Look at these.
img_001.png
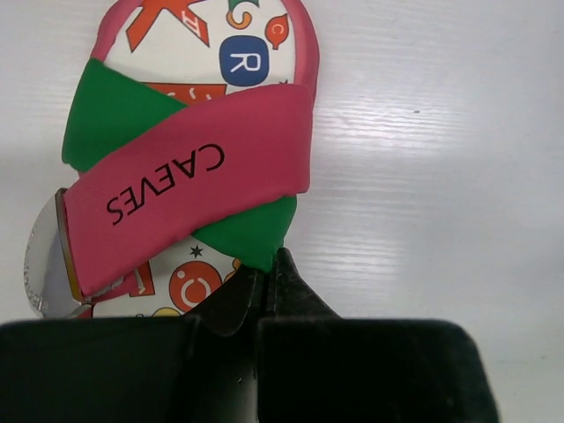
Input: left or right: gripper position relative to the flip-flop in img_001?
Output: right
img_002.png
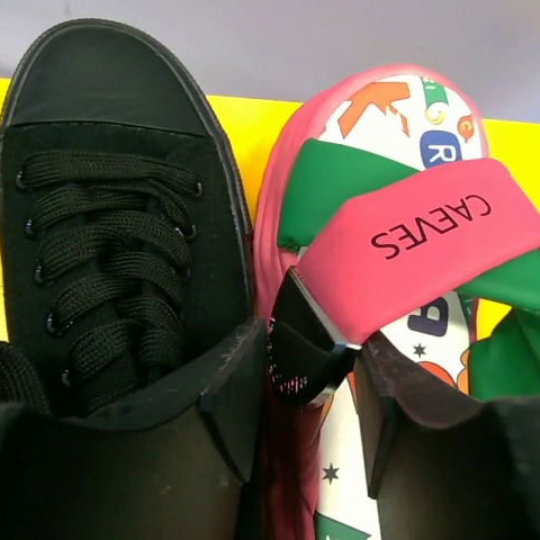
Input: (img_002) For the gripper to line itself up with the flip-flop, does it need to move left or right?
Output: right
